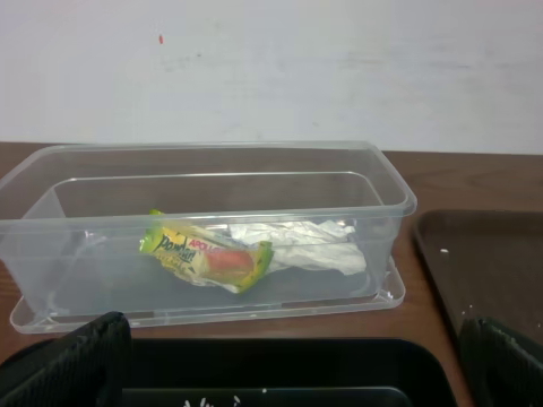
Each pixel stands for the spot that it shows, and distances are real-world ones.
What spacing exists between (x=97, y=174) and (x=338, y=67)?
38.1cm

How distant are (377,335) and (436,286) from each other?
3.04 inches

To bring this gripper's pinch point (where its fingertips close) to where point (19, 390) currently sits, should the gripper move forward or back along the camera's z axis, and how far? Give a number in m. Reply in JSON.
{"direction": "back", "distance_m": 0.037}

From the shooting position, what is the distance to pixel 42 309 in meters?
0.305

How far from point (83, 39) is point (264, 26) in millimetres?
271

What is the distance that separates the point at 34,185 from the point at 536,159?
0.656 meters

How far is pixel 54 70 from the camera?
590 millimetres

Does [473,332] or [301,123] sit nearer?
[473,332]

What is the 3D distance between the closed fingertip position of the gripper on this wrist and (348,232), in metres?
0.193

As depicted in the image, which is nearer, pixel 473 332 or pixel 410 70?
pixel 473 332

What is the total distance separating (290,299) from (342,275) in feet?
0.158

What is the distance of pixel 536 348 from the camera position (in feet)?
0.210

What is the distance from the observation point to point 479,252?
1.175 ft

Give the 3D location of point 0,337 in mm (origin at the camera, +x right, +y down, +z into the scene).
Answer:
(-207, 103, 293)

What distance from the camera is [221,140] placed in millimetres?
638

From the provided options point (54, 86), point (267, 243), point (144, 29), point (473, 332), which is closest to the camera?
point (473, 332)

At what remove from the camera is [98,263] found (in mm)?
282

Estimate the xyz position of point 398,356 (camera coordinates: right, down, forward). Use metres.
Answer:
(0.084, 0.101, 0.235)

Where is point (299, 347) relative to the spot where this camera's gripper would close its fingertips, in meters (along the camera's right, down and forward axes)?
(0.013, 0.061, 0.144)

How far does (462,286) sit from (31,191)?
1.252ft

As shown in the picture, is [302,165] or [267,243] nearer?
[267,243]

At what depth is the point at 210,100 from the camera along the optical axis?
0.601 metres

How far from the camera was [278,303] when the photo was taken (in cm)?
31.1

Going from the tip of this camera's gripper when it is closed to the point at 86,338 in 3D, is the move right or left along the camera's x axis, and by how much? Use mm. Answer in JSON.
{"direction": "left", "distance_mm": 41}

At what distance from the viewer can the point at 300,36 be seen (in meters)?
0.541

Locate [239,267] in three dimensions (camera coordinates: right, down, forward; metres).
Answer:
(-0.025, 0.050, 0.291)

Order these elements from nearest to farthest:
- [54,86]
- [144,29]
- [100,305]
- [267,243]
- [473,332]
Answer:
[473,332] < [267,243] < [100,305] < [144,29] < [54,86]
